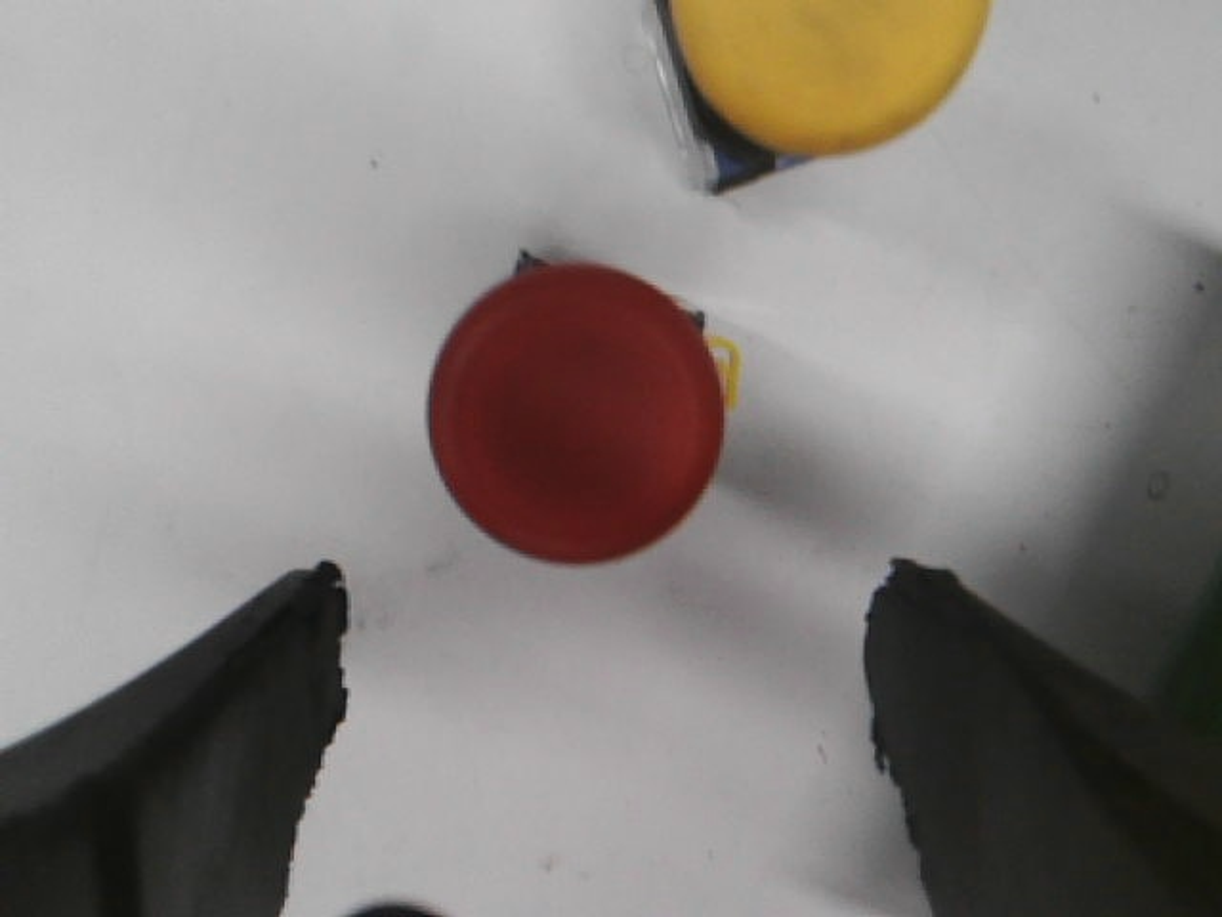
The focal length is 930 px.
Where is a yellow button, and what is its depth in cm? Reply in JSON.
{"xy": [816, 77], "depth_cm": 11.4}
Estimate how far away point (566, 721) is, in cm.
21.0
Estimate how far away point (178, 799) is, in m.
0.077
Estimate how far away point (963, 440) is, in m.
0.201
